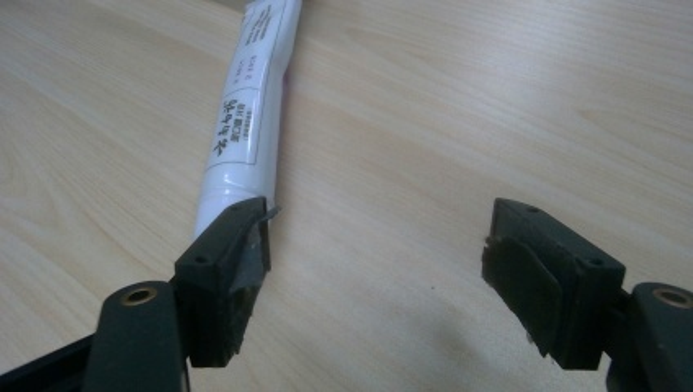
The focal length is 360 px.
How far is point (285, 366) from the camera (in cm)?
12.8
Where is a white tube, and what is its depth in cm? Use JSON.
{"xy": [241, 164], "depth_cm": 14.3}
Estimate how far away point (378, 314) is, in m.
0.136
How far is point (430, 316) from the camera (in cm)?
13.5
